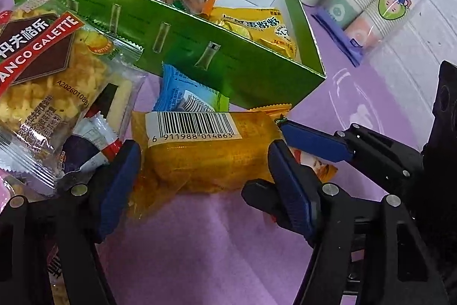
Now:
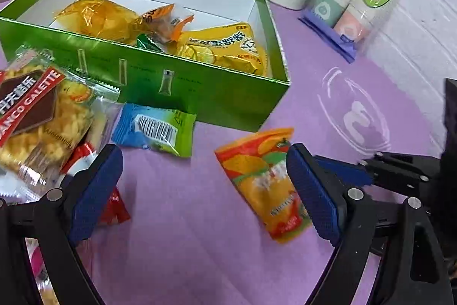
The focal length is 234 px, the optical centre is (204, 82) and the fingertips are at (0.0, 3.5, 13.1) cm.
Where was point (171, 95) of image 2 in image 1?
[207, 70]
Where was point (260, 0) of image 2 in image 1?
out of view
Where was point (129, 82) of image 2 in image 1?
[165, 49]
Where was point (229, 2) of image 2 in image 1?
out of view
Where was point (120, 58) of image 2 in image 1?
[164, 22]
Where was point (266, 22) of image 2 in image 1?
[295, 13]
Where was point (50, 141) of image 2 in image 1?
[61, 95]
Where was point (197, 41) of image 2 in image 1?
[231, 19]
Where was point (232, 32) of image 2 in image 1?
[266, 16]
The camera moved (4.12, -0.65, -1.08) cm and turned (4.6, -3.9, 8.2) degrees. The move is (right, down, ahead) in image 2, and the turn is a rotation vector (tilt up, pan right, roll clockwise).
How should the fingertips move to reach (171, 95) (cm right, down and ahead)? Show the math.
Same point in image 1: (207, 70)
Lens distortion: small
With the camera's turn undone = (207, 70) rotated by (-4.6, 3.9, -8.2) degrees = (223, 87)
Shift in x = 223 − 171 = 52 px
Pixels from centre = 223 − 204 = 19 px
Depth = (focal length × move right − pixels from centre × move ahead) ÷ shift = (234 × 4.12 − 19 × (-1.08)) ÷ 52 = (964.08 − (-20.52)) ÷ 52 = 984.6 ÷ 52 = 18.9 cm
Right of the camera = (x − centre x) × depth ÷ focal length = (171 − 204) × 18.9 ÷ 234 = -2.7 cm
Down from the camera = (y − centre y) × depth ÷ focal length = (95 − 82) × 18.9 ÷ 234 = 1.1 cm
From the fingertips = (right, down, depth) − fingertips = (-2.7, 1.1, 18.9) − (0.0, 3.5, 13.1) = (-2.7, -2.4, 5.8) cm
Is that point where the fingertips would close? no
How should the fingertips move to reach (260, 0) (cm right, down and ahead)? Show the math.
Same point in image 1: out of view, so can't triangulate
Estimated depth ≈ 31.1 cm
Right of the camera ≈ 7.8 cm
Down from the camera ≈ -11.6 cm
From the fingertips = (right, down, depth) − fingertips = (7.8, -11.6, 31.1) − (0.0, 3.5, 13.1) = (7.8, -15.1, 18.0) cm
Is that point where the fingertips would close? no
